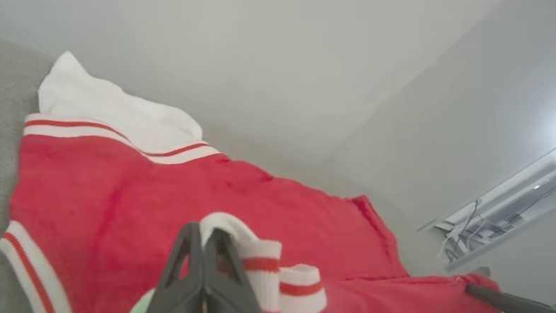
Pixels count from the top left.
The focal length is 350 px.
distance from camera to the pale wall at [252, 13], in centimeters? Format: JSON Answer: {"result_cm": 48.6}
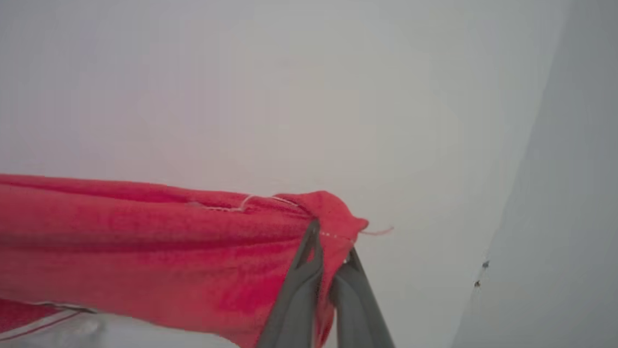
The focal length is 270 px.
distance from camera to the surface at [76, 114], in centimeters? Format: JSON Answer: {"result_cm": 33.5}
